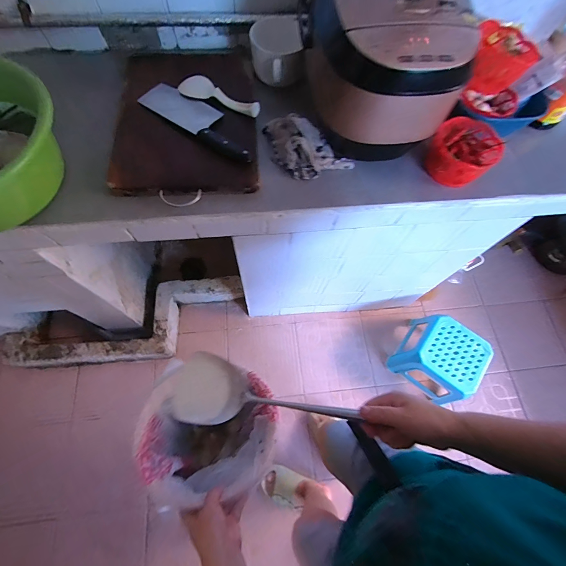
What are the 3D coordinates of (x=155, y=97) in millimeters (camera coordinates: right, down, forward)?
(-273, -395, 628)

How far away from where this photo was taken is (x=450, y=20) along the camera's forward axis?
44.3cm

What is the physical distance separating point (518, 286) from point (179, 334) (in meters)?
1.572

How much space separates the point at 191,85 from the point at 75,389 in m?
1.136

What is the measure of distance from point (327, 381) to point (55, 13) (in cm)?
131.3

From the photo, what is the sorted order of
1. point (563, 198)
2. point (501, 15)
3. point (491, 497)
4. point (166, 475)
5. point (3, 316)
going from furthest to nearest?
point (3, 316) > point (563, 198) > point (501, 15) > point (166, 475) > point (491, 497)

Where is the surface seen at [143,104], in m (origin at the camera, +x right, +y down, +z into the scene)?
(-0.293, -0.377, 0.620)

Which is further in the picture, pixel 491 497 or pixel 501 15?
pixel 501 15

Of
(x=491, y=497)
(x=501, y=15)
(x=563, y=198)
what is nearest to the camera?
(x=491, y=497)

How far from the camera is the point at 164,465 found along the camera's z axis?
0.537m

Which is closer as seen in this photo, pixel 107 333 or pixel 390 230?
pixel 390 230

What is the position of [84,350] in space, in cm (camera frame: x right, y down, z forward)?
(-71.8, 24.6, 106.4)

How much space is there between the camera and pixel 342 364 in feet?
3.953

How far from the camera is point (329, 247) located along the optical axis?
77.2 cm

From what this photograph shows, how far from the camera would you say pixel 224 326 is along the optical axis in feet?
4.131

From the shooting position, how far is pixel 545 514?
0.220 metres

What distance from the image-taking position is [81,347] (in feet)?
3.481

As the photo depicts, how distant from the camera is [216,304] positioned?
4.242ft

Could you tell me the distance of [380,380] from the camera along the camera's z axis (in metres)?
1.199

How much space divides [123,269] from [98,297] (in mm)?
178

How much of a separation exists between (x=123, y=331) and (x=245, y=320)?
477mm

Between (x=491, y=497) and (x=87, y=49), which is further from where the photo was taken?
(x=87, y=49)

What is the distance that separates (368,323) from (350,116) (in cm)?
91.0
